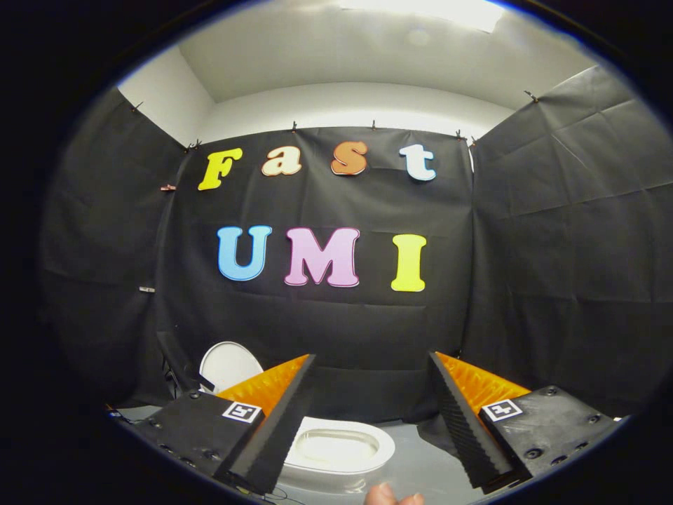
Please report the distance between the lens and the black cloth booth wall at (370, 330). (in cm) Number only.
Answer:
102.9
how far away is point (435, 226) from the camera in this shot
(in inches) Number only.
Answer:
41.8
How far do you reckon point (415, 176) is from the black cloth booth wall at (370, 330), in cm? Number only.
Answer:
95.4
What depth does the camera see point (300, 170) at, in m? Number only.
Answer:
1.200
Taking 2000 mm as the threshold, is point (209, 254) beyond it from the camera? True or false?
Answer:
false
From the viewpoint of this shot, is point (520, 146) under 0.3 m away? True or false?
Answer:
false
